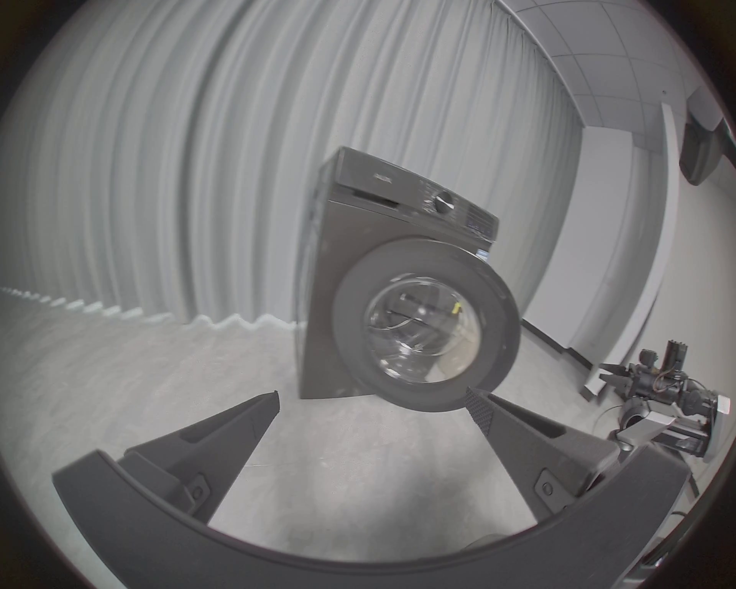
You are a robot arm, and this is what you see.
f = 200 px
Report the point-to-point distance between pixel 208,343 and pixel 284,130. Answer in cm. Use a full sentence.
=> The vector from pixel 208,343 to pixel 284,130 has a length of 104.3 centimeters.
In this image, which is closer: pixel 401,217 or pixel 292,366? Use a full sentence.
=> Between pixel 401,217 and pixel 292,366, the one that comes first in depth is pixel 401,217.
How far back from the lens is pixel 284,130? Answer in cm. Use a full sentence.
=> The camera sees pixel 284,130 at a depth of 67.6 centimeters.
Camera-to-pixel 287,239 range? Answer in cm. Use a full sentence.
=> Pixel 287,239 is at a depth of 89.8 centimeters.
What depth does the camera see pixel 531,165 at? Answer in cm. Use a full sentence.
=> Relative to the camera, pixel 531,165 sits at a depth of 116.9 centimeters.
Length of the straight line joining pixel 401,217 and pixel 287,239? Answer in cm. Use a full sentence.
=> The straight-line distance between pixel 401,217 and pixel 287,239 is 63.2 centimeters.
